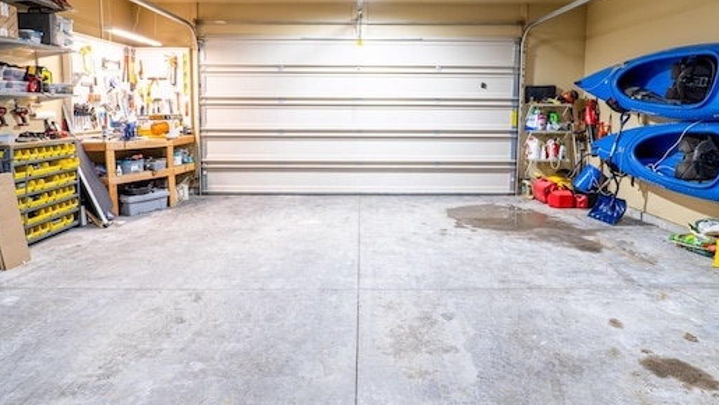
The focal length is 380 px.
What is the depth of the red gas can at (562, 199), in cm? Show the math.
Endpoints: (546, 200), (575, 200)
Actual size ≈ 39.1 cm
Size in pixels = 575 - 546 = 29 px
Distance = focal length · actual size / size in pixels = 380 · 39.1 / 29 = 512.3 cm
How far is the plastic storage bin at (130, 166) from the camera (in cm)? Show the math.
Endpoints: (116, 167), (144, 163)
Actual size ≈ 35.7 cm
Size in pixels = √((144 - 116)² + (167 - 163)²) = 28 px
Distance = focal length · actual size / size in pixels = 380 · 35.7 / 28 = 484.5 cm
